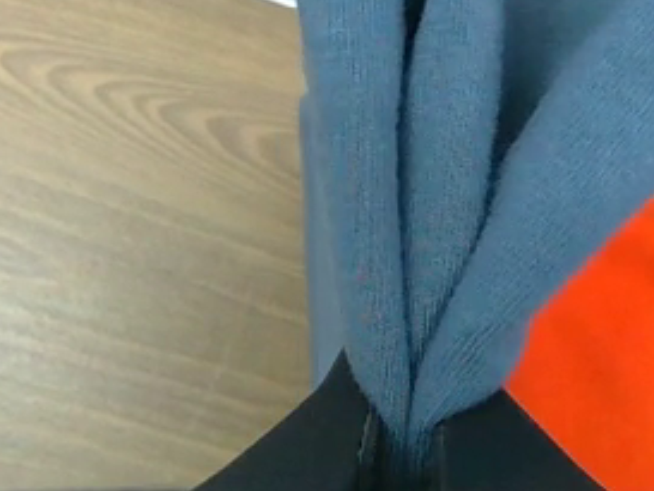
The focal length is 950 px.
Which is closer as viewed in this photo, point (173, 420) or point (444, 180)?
point (444, 180)

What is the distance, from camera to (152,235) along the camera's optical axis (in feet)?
1.286

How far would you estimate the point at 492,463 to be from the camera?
86 millimetres

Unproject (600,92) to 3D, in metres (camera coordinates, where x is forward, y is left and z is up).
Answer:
(0.098, -0.029, 0.016)

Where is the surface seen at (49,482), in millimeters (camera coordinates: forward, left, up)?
(376, 103, -89)

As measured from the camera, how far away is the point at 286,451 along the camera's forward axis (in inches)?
3.63

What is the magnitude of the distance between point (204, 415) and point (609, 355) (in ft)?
0.529

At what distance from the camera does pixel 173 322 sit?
0.387 metres

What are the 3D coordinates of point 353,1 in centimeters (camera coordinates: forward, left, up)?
(10.3, -0.3, 2.7)

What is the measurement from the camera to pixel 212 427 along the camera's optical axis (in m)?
0.381

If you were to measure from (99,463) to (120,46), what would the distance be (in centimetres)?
16.7

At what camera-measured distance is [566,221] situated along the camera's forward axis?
98 millimetres

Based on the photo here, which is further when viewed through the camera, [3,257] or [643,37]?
[3,257]

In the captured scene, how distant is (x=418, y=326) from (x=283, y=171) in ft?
0.985

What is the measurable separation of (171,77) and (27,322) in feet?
0.369

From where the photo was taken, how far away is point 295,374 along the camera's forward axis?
385mm

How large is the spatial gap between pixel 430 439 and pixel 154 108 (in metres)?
0.325

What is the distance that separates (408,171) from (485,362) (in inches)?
0.87

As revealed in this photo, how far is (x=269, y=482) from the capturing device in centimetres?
8.4

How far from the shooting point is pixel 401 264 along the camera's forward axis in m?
0.102

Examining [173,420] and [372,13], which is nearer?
[372,13]
